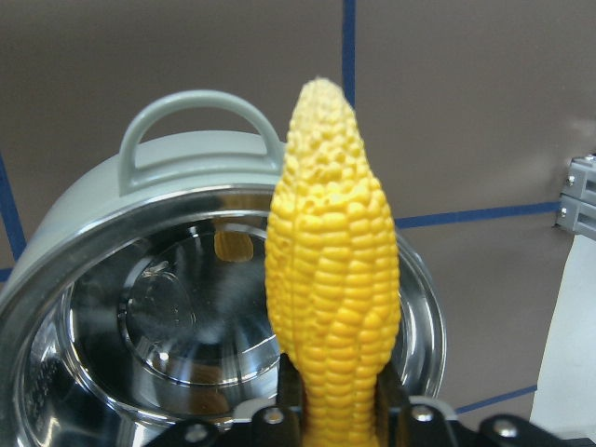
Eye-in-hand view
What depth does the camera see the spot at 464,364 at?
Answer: ~45.5 cm.
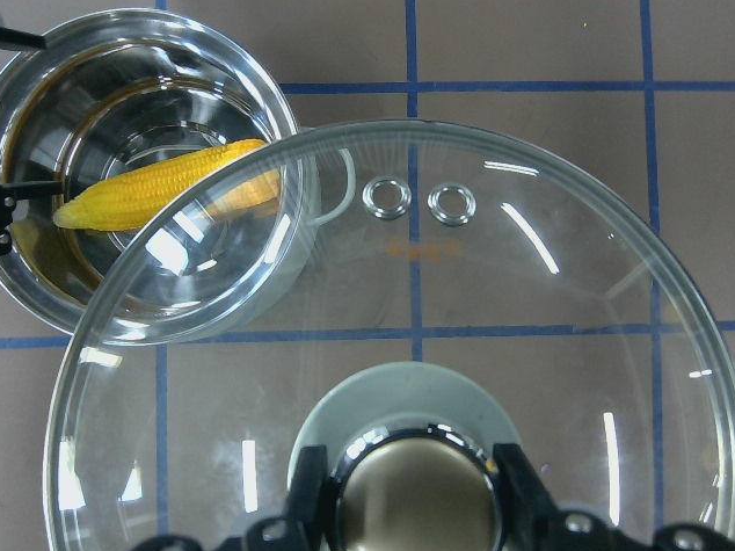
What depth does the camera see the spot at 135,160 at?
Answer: ~47.5 cm.
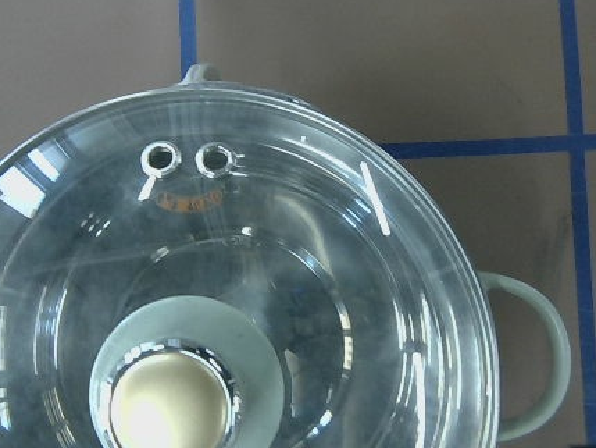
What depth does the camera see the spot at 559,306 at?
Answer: ~39.2 cm.
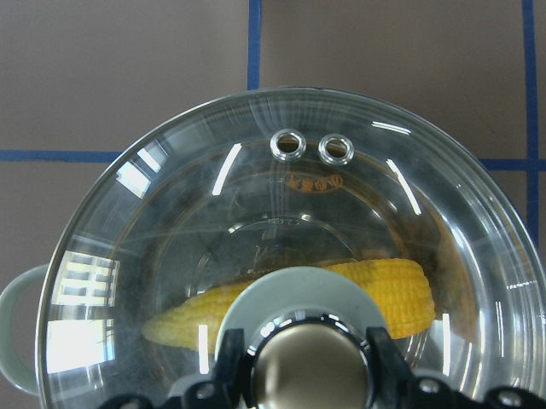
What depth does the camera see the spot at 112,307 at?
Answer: ~20.7 cm.
